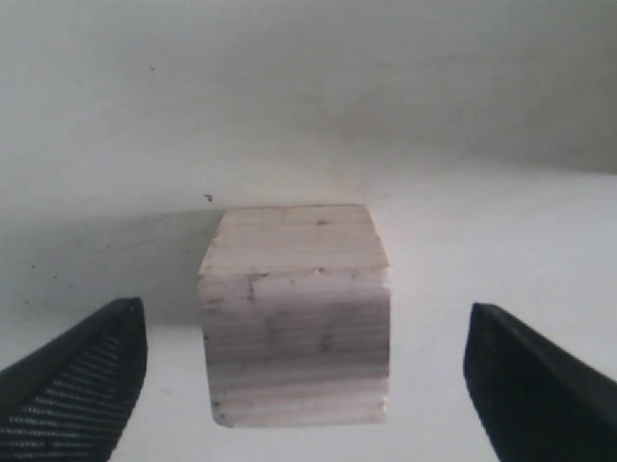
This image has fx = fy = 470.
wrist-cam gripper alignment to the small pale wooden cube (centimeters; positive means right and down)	(-0.5, -1.0)
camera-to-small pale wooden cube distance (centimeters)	11.9
